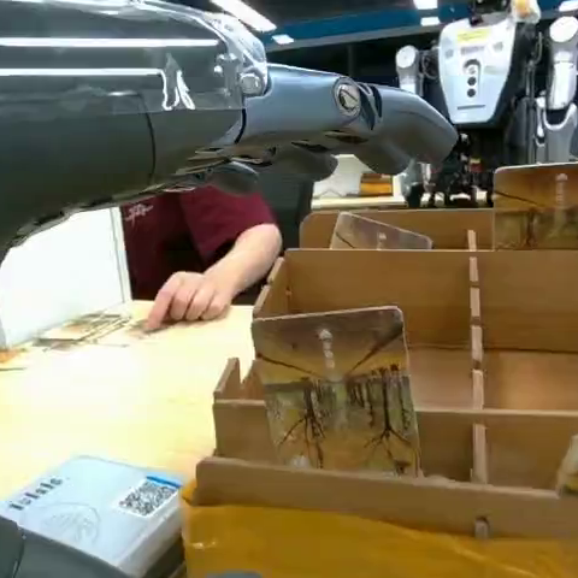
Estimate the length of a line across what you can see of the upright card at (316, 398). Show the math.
Real size ≈ 5.1 cm
Edge pixels: (266, 404), (409, 389)
Apparent size = √((409 - 266)² + (404 - 389)²) = 144 px
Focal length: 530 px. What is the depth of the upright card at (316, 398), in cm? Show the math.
Depth = focal length × real size / apparent size = 530 × 5.1 / 144 = 18.8 cm
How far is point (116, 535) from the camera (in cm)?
20.0
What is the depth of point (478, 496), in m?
0.15
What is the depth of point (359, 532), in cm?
16.1
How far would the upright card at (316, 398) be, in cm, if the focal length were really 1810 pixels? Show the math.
Depth = focal length × real size / apparent size = 1810 × 5.1 / 144 = 64.1 cm
